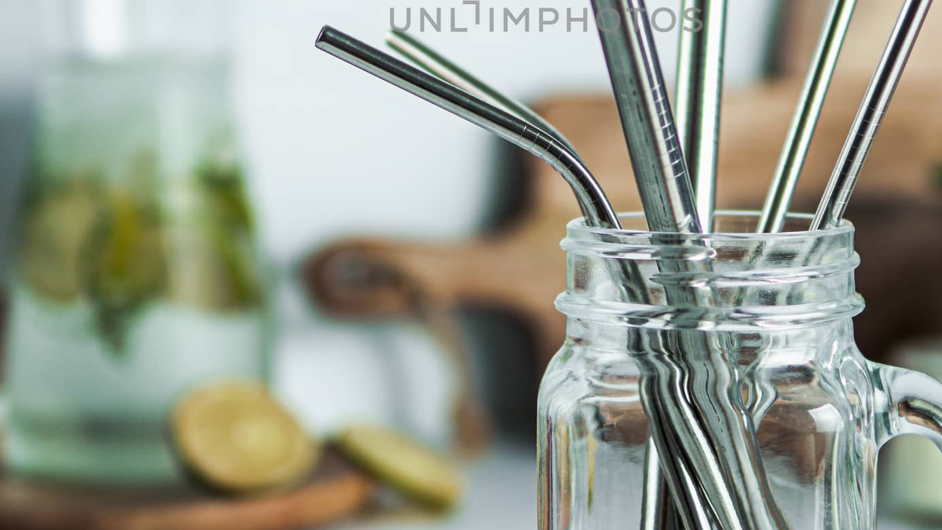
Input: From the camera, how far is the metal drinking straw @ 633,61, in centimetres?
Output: 41.9 centimetres
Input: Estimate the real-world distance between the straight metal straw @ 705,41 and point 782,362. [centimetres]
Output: 7.6 centimetres
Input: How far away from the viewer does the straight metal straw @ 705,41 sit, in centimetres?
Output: 46.1 centimetres
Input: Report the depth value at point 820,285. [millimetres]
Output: 455 millimetres
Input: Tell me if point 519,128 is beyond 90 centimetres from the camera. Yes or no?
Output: no
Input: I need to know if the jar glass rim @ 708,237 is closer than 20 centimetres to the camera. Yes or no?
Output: no
